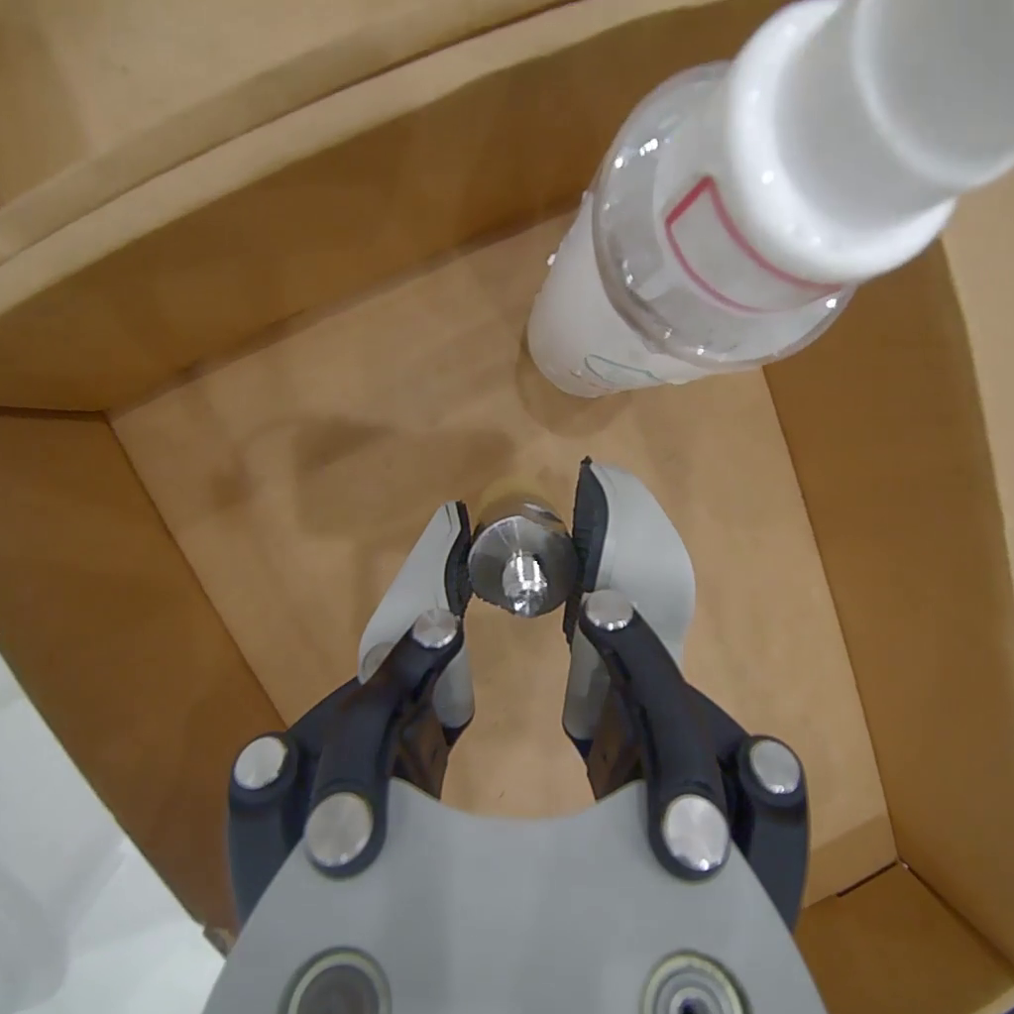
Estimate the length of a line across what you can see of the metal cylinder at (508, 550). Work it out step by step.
Physical size ≈ 2.4 cm
Opposite edges: (472, 539), (576, 571)
Size in pixels = √((576 - 472)² + (571 - 539)²) = 109 px
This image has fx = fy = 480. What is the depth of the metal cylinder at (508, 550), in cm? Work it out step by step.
Distance = focal length · physical size / size in pixels = 480 · 2.4 / 109 = 10.6 cm
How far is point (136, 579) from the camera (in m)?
0.131
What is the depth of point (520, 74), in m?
0.084
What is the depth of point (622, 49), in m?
0.087
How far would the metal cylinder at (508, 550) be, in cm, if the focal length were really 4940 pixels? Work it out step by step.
Distance = focal length · physical size / size in pixels = 4940 · 2.4 / 109 = 108.8 cm
